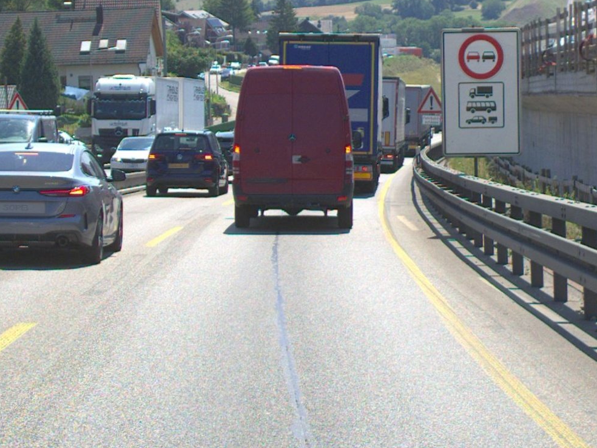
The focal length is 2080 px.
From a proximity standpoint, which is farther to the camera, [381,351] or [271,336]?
[271,336]

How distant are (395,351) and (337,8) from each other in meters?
38.1

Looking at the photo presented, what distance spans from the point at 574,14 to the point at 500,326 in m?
40.2

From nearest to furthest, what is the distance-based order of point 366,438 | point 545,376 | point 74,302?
point 366,438
point 545,376
point 74,302

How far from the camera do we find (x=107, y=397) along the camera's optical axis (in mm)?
11992

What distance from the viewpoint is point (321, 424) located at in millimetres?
11105

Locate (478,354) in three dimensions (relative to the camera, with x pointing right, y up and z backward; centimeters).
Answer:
(126, -91, -1466)

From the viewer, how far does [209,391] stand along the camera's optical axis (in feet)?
40.9

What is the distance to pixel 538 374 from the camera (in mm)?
13549

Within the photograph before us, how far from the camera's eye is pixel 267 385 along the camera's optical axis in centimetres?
1276

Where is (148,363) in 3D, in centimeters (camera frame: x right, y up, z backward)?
(-100, -93, -1396)

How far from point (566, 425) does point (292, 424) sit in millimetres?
1472

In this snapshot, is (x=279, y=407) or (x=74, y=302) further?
(x=74, y=302)

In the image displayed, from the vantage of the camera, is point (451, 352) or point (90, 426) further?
point (451, 352)

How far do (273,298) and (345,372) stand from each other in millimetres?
5627

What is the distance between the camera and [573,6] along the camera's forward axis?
5610 cm

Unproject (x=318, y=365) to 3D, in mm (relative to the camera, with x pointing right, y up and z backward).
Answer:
(137, -949, -14097)

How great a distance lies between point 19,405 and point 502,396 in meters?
2.87

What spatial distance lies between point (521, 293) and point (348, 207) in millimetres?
13805

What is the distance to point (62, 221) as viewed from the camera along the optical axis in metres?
23.4

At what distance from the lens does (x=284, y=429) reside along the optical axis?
10914 millimetres

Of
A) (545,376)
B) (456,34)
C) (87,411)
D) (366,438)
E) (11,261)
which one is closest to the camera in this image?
(366,438)

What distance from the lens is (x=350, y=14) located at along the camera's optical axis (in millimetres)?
52422
